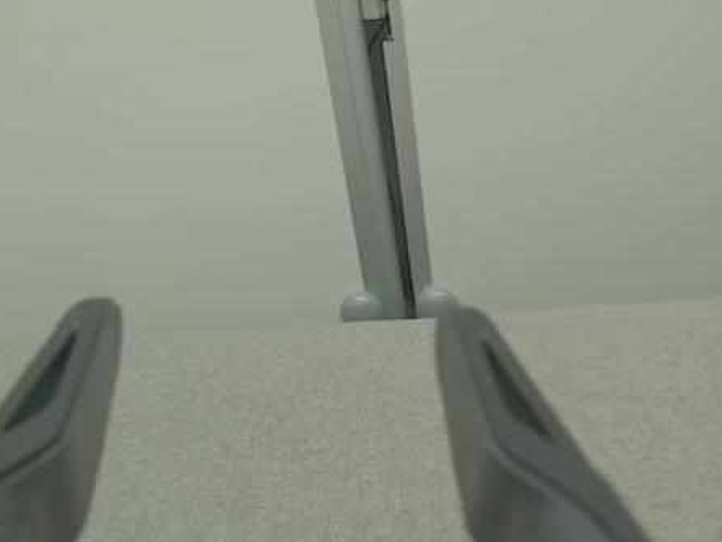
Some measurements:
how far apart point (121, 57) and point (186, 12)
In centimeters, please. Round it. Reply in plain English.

The vector from point (121, 57) to point (186, 12) has a length of 7 centimeters.

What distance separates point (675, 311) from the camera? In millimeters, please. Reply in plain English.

Point (675, 311) is at a depth of 423 millimeters.

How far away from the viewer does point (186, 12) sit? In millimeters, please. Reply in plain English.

The range from the camera to point (186, 12) is 648 millimeters.

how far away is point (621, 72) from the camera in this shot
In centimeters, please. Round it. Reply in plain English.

The estimated depth of point (621, 72) from the camera is 63 centimeters.

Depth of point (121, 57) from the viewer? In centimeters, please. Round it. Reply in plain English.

Looking through the camera, point (121, 57) is about 67 centimeters away.

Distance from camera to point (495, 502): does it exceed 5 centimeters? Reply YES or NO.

YES

